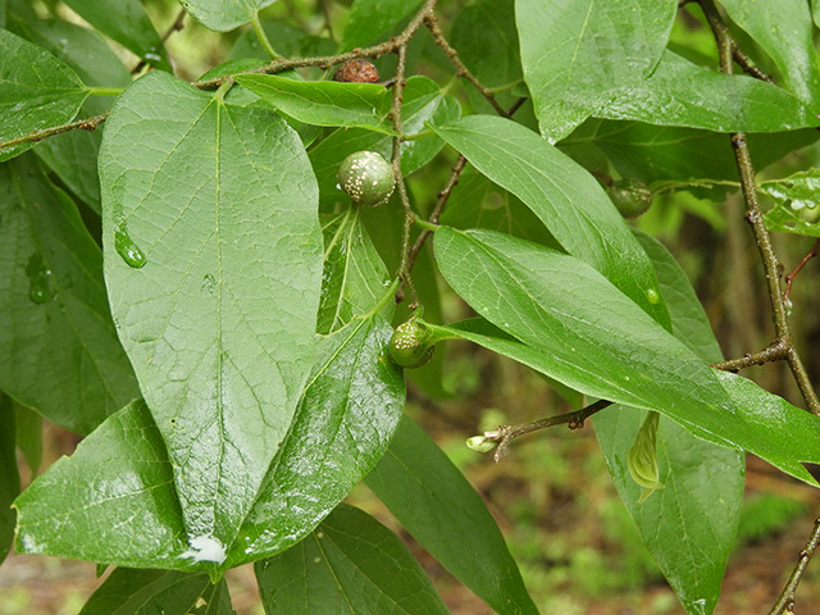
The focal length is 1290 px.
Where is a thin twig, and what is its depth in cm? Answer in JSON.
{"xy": [460, 64], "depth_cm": 25.5}
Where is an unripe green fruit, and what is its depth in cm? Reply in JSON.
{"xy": [367, 178], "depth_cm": 22.3}
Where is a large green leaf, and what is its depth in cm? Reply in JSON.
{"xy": [212, 283], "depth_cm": 19.6}
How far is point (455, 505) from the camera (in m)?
0.26
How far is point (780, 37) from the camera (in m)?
0.25
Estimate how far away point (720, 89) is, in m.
0.25
